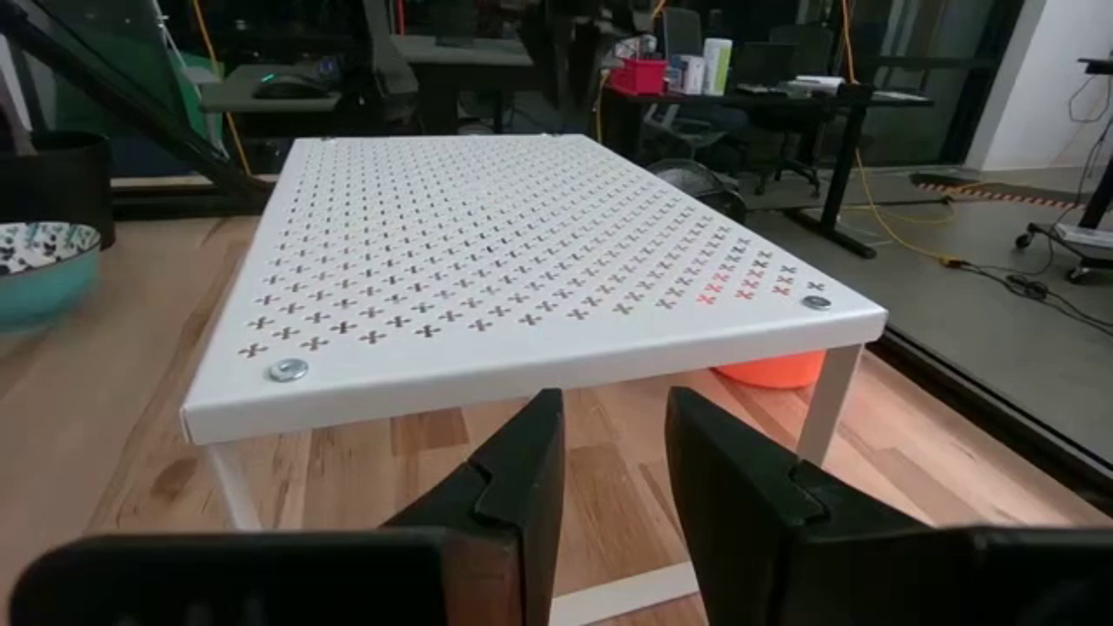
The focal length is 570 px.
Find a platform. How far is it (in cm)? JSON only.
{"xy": [524, 246], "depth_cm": 23.6}
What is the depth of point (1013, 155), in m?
4.477
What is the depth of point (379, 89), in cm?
64.0
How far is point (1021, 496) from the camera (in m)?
0.306
